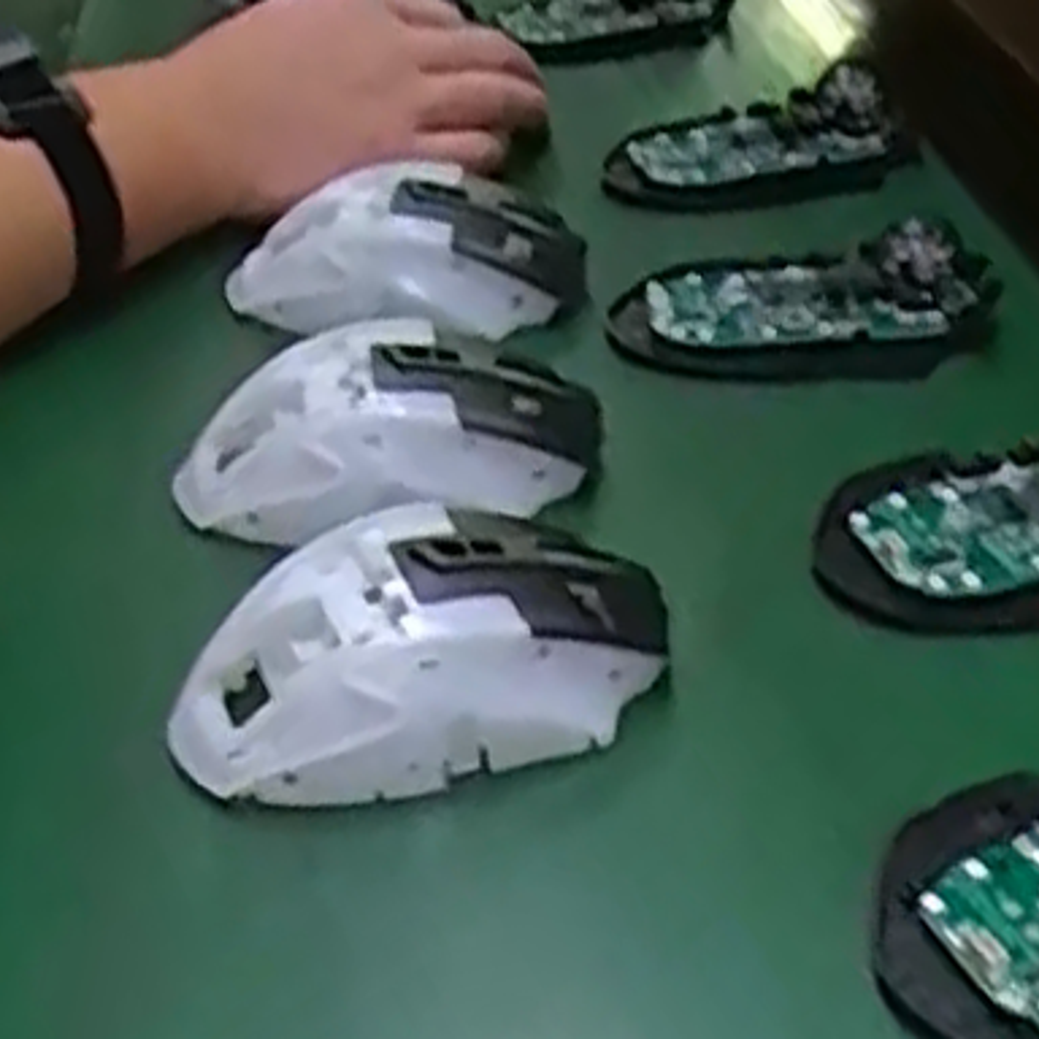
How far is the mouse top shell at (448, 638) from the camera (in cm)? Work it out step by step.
Edges: (166, 726), (661, 593)
Physical span ~ 11.4 cm
Span in pixels = sqrt((661 - 166)**2 + (726 - 593)**2) = 513 px
Focal length ~ 1770 px
Distance from the camera = focal length * physical span / span in pixels = 1770 * 11.4 / 513 = 39.3 cm
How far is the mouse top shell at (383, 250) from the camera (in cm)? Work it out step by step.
Edges: (228, 275), (586, 282)
Physical span ~ 11.2 cm
Span in pixels = sqrt((586 - 228)**2 + (282 - 275)**2) = 358 px
Distance from the camera = focal length * physical span / span in pixels = 1770 * 11.2 / 358 = 55.4 cm
